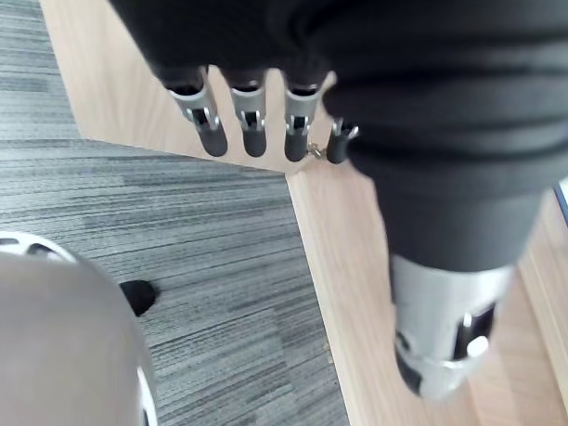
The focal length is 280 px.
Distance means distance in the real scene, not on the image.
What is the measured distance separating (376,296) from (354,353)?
139mm

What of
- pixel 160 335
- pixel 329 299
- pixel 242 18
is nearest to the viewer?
pixel 242 18

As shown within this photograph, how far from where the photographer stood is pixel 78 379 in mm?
115

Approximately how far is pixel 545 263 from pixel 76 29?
54.9cm

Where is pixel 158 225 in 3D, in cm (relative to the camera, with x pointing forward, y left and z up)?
(54.8, 24.2, -2.3)

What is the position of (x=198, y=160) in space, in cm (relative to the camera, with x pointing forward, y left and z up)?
(61.9, 18.7, 11.5)

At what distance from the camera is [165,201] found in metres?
0.565

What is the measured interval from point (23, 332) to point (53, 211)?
47.2 centimetres

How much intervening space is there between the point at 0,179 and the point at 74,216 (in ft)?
0.389

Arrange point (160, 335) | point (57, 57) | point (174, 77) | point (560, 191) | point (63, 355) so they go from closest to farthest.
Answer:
point (174, 77), point (63, 355), point (57, 57), point (560, 191), point (160, 335)

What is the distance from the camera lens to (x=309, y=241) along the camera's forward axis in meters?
0.664

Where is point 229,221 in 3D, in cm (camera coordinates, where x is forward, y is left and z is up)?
(61.4, 11.8, -1.8)

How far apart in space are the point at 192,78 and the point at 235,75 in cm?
1.4

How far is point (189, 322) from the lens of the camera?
0.526 meters

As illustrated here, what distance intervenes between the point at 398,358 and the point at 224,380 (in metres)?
0.552

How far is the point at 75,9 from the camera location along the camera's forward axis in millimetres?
255

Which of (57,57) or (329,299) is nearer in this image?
(57,57)

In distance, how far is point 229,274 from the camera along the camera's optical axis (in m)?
0.583

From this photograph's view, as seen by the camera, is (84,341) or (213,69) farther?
(213,69)

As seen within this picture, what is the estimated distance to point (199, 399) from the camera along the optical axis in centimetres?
50.0

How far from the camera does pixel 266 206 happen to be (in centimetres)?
66.5

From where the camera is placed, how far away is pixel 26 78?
51.8 cm

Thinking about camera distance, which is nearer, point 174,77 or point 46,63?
point 174,77
